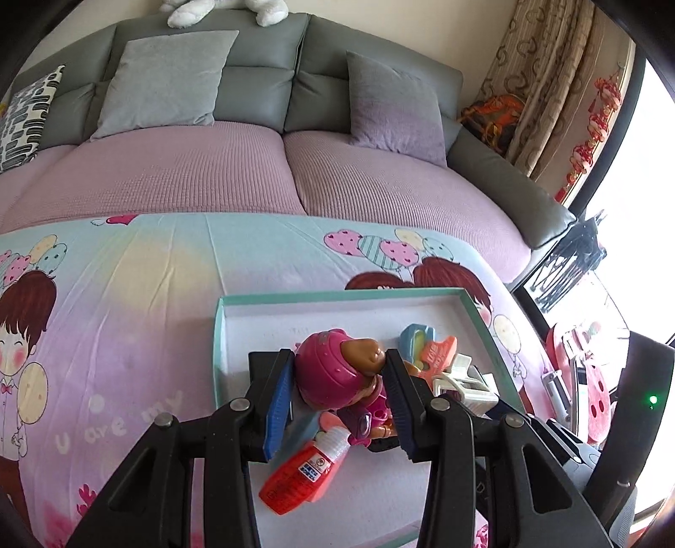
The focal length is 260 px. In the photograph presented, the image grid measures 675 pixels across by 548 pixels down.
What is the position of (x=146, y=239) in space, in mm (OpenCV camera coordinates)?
(-235, -64, 254)

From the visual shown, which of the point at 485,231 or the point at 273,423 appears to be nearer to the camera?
the point at 273,423

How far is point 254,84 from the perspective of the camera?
61.8cm

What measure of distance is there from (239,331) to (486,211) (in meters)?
0.75

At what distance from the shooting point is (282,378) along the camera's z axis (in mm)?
91

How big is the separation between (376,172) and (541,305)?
5.199 feet

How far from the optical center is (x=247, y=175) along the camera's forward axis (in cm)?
42.4

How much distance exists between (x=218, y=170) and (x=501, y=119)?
4.456 feet

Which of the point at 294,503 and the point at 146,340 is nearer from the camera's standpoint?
the point at 294,503

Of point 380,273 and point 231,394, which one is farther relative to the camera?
point 380,273

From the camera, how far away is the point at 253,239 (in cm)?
30.6

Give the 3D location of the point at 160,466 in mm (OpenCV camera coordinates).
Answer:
(-46, 46, 44)

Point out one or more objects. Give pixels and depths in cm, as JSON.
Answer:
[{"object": "cartoon-print counter cloth", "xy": [127, 295], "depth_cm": 20.2}, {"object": "red glue bottle", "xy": [302, 476], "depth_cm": 12.8}, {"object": "green-rimmed tray", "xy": [220, 337], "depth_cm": 19.4}]

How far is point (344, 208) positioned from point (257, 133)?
0.41 meters

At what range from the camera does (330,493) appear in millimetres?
154

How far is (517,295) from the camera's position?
1.21 m

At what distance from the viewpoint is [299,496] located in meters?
0.12

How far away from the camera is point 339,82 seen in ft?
2.30
